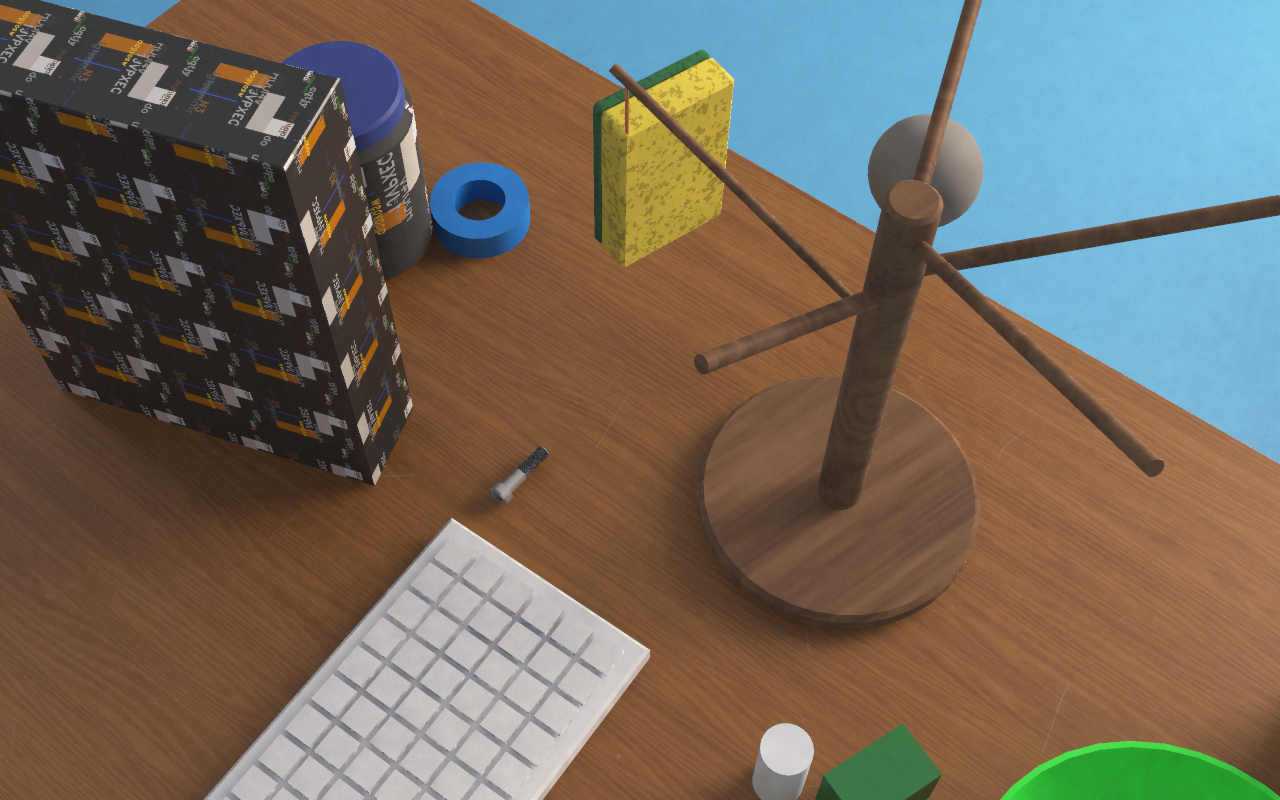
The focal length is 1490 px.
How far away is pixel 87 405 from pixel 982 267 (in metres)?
1.13

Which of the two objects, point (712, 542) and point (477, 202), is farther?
point (477, 202)

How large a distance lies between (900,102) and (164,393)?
1243 mm

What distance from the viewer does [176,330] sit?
74.4 centimetres

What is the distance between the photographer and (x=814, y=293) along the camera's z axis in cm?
89.4

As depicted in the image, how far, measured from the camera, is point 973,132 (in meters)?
1.82

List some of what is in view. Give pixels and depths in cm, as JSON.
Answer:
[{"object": "ball", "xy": [949, 170], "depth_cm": 76.9}]

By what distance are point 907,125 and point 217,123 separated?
0.36 meters

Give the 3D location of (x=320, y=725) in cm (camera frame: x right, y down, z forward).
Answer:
(-15.6, 15.9, 72.9)

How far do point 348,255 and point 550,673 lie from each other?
230mm

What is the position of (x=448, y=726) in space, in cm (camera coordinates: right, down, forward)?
(-9.4, 16.0, 73.0)

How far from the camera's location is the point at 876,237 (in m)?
0.62

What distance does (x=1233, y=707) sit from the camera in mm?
758

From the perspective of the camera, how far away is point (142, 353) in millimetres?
778

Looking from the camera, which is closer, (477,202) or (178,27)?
(477,202)

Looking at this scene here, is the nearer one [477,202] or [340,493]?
[340,493]

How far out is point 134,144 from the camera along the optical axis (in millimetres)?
618

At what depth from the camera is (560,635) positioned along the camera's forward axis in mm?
756
